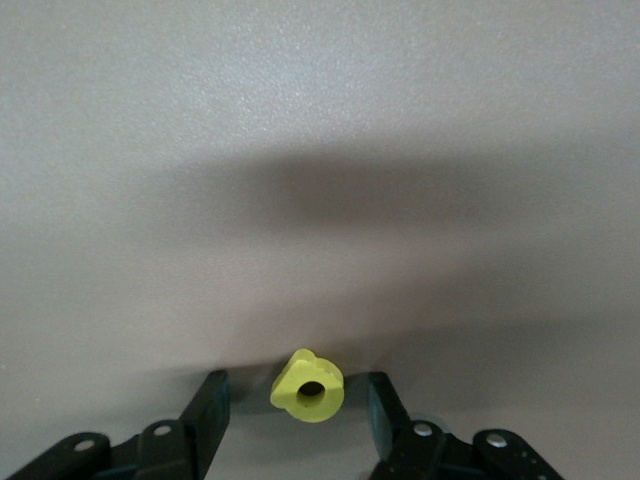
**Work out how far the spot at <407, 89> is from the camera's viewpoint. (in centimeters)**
Approx. 12.4 cm

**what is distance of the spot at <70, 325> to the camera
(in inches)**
Approx. 5.9 in

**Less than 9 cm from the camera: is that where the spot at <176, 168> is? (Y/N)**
N

